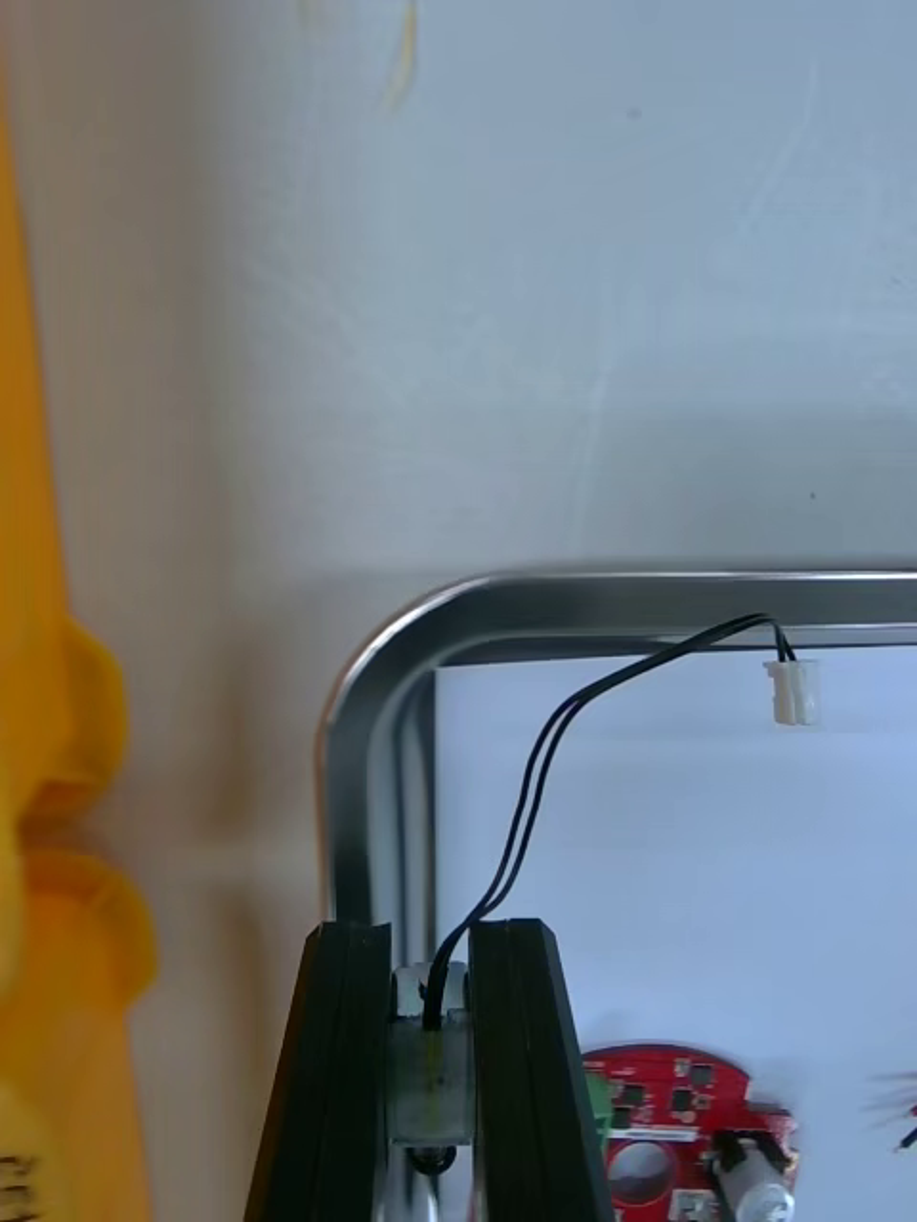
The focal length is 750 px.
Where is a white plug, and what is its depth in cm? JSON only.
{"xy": [797, 694], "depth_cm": 17.4}
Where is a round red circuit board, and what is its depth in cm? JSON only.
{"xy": [658, 1121], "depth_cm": 20.3}
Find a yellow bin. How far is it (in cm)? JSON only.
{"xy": [67, 1110], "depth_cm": 13.0}
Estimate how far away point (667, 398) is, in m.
0.161
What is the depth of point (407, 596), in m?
0.169
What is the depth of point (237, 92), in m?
0.142
